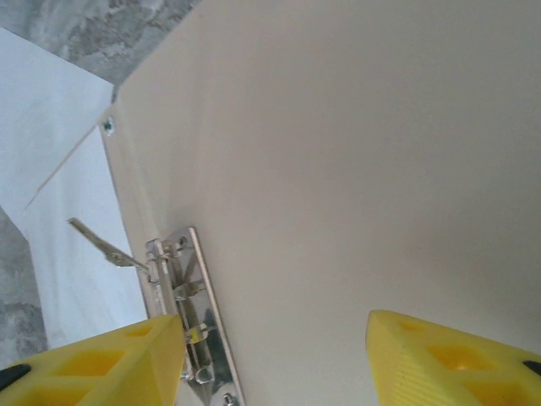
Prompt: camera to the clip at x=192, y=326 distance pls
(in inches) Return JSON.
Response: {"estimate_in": 7.4}

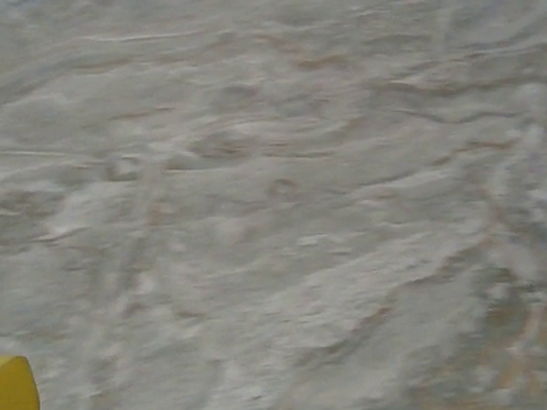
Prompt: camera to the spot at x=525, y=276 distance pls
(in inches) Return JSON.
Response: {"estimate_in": 9.2}

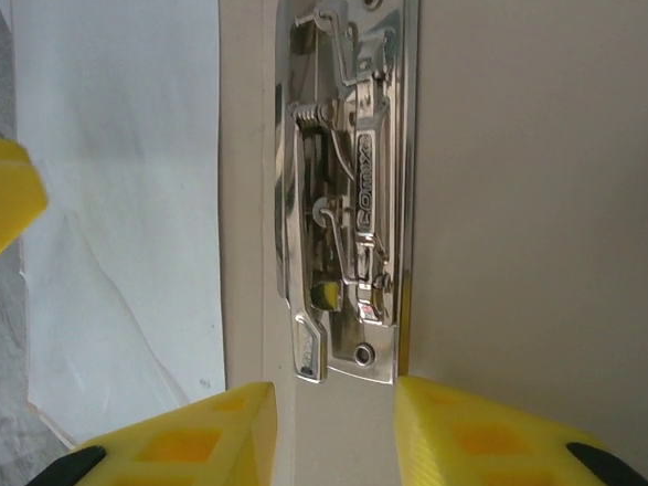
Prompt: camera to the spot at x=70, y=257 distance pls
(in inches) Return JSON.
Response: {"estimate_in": 9.6}

